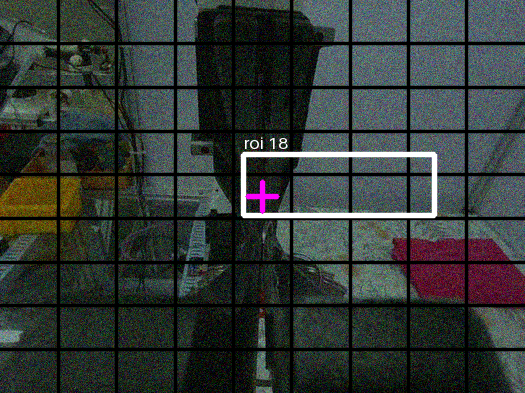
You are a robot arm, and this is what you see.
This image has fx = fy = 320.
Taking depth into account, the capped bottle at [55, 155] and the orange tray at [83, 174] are 96 mm apart.
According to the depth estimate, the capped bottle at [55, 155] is 754 mm from the camera.
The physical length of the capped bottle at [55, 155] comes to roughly 106 mm.
